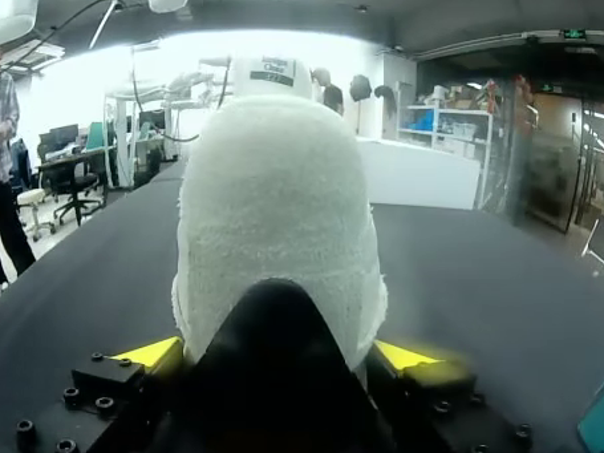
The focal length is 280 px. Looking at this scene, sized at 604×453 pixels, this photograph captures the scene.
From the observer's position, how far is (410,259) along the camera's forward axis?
0.257m

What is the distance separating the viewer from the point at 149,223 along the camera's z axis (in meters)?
0.308

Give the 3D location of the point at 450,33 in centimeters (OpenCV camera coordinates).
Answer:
(222.9, -283.3, 295.6)

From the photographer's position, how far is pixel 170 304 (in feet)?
0.548

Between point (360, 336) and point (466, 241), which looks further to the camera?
point (466, 241)

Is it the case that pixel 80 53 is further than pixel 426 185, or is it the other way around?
pixel 80 53

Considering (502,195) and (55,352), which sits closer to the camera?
(55,352)

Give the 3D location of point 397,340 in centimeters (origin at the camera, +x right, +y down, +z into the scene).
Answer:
(5.8, 6.7, 15.1)

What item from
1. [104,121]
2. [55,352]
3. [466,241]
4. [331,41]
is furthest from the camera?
[331,41]

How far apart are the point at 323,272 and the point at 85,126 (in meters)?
5.009

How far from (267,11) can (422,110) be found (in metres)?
2.991

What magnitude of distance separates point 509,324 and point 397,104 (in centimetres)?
526.5

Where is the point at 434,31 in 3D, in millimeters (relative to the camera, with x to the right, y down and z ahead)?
(2092, -3006, 3175)

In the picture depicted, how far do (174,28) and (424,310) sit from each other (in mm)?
4878

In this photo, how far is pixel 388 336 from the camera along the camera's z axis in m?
0.154

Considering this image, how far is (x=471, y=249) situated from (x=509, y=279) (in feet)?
0.237

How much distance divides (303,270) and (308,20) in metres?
4.974

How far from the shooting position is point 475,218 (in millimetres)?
432

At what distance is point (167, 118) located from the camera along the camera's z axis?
320.3cm

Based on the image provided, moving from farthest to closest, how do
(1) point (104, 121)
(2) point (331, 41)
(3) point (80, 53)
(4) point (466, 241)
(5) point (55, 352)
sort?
(2) point (331, 41), (3) point (80, 53), (1) point (104, 121), (4) point (466, 241), (5) point (55, 352)

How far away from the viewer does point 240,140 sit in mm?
83

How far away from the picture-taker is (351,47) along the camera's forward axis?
4173mm

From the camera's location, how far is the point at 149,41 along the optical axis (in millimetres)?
3203
